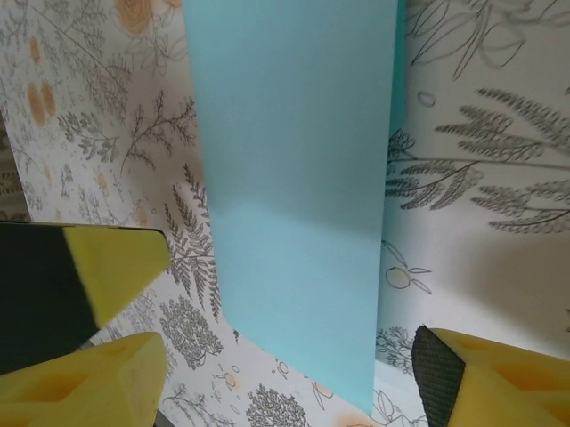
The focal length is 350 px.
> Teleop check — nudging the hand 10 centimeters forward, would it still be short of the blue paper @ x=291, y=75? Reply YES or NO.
NO
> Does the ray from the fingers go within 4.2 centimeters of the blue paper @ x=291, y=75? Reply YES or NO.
NO
